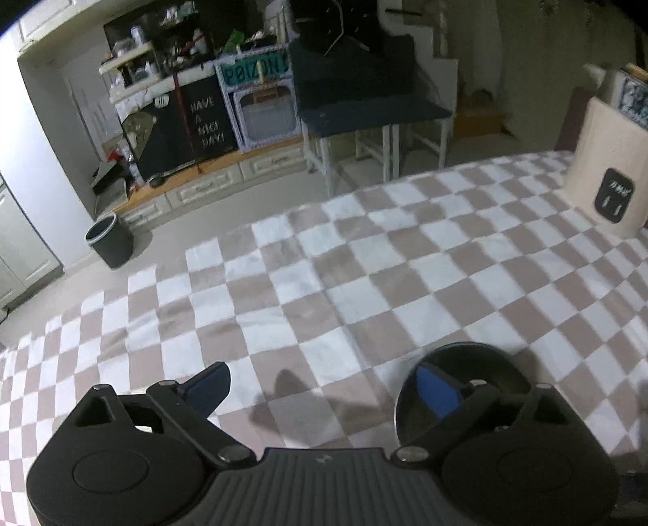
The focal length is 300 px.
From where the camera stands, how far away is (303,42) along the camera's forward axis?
1151 mm

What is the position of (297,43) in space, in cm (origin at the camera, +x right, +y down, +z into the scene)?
(-13.2, -129.5, 114.9)

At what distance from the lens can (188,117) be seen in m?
1.338

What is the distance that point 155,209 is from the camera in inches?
62.00

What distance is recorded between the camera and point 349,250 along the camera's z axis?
271 mm

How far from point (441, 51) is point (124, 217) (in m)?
2.308

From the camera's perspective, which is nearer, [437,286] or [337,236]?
[437,286]

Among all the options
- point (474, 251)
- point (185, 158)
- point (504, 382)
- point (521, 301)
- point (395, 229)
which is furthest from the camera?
point (185, 158)

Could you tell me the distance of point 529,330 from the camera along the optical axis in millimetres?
199

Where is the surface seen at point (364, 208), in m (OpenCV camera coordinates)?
(0.043, -0.090, 0.306)

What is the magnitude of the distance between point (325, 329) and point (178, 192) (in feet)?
5.627

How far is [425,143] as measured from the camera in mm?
1740

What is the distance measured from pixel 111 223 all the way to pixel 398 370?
72.45 inches

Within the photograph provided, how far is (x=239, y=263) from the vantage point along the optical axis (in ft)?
0.912

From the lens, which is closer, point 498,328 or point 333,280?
point 498,328

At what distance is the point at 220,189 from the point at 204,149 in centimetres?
27.7

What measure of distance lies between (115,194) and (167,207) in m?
0.417

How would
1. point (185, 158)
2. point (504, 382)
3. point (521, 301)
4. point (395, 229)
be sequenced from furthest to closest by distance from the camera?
point (185, 158) → point (395, 229) → point (521, 301) → point (504, 382)

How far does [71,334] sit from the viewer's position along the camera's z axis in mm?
253

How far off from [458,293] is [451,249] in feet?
0.168

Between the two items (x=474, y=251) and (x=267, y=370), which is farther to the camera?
(x=474, y=251)

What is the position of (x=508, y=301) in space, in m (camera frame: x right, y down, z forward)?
(0.154, 0.005, 0.218)

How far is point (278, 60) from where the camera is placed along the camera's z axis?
4.035 feet
